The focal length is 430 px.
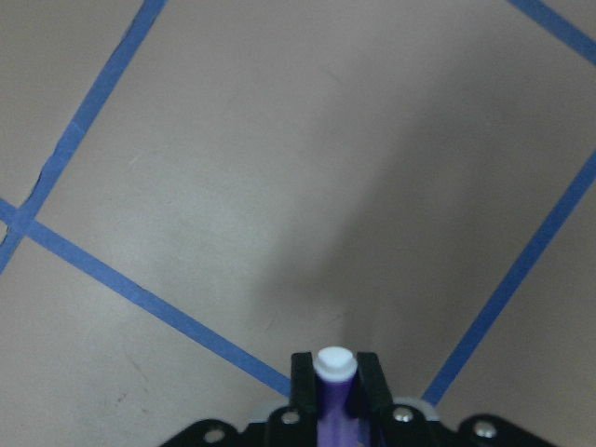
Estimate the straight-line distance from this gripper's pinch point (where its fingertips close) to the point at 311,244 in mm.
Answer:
89

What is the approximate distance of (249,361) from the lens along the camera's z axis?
24.1 cm

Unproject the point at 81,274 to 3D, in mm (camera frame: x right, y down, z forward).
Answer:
(-119, 27, 234)

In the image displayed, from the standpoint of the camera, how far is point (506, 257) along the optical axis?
238 mm

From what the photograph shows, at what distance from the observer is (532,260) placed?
9.39 inches

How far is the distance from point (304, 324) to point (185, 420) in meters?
0.087

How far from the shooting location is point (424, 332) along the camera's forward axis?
0.792ft

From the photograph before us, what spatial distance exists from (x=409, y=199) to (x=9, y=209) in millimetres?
214

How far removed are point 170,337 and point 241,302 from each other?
0.044 m

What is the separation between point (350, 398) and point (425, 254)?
12.4cm

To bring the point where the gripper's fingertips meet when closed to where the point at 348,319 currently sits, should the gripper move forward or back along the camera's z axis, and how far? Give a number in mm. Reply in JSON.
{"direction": "forward", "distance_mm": 79}

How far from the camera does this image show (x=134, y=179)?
23.0 centimetres

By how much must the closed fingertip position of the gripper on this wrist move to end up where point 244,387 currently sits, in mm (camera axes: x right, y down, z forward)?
(-44, 34, 82)

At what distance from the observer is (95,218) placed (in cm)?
23.1

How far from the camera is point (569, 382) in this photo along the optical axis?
0.246 meters

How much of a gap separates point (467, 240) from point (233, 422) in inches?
6.52

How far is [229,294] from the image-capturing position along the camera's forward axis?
0.777 feet

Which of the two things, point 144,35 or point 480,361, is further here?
point 480,361

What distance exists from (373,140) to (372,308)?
0.302ft

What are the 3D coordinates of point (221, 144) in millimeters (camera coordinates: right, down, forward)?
(-42, -43, 229)

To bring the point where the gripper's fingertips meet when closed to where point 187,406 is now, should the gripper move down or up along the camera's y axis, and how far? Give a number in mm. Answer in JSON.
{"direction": "down", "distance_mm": 44}

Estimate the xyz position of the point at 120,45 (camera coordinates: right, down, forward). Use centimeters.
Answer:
(-9.3, -9.3, 22.3)

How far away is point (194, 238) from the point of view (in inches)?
9.20
